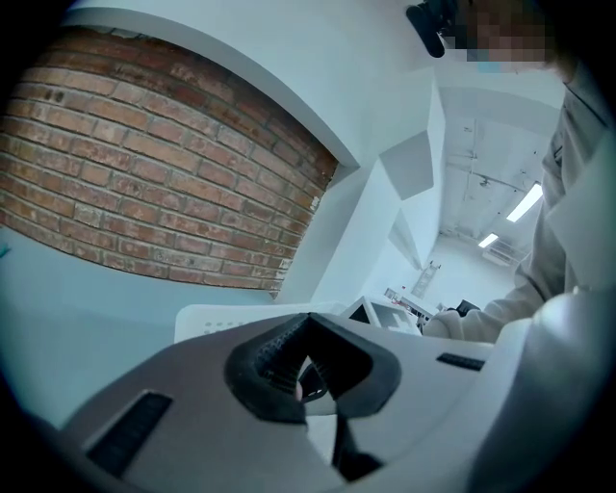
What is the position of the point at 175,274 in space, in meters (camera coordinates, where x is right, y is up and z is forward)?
(-0.443, -0.108, 0.388)

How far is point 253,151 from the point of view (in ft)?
1.339

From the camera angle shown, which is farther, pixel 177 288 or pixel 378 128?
pixel 378 128

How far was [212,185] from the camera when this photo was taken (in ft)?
1.235

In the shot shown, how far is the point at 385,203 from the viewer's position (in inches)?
25.06

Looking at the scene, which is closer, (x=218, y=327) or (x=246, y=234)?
(x=218, y=327)

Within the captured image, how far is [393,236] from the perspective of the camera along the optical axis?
4.645 feet

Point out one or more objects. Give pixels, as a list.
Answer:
- red brick wall [145, 174]

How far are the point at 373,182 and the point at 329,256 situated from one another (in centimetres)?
34.6

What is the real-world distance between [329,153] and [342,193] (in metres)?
0.194

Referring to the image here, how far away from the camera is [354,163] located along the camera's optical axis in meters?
0.528

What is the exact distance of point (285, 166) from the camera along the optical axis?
49.2cm

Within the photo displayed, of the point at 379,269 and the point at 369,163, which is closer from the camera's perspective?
the point at 369,163

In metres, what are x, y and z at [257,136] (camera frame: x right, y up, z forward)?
(-0.158, 0.344, 0.393)

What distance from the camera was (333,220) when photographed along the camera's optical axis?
574 millimetres

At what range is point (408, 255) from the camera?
2329 millimetres

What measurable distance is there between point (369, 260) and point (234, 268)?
64.2 centimetres

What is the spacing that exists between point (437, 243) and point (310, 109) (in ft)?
19.867
